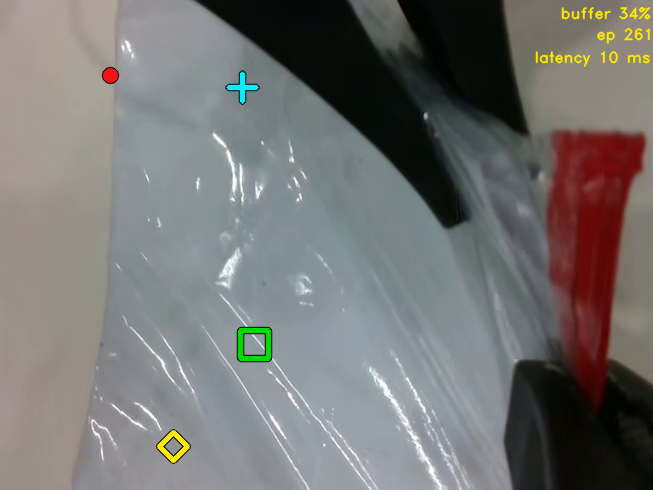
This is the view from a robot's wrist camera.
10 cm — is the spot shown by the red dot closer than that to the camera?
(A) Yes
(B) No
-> (B)
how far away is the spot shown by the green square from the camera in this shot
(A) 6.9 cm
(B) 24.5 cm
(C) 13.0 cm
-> (B)
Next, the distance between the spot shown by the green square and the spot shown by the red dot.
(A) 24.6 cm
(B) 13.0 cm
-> (B)
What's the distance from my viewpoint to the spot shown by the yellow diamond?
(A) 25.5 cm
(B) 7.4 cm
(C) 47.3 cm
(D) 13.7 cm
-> (A)
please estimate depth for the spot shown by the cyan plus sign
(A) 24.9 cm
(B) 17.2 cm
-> (A)
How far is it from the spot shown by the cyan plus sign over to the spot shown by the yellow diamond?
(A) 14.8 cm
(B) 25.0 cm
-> (A)
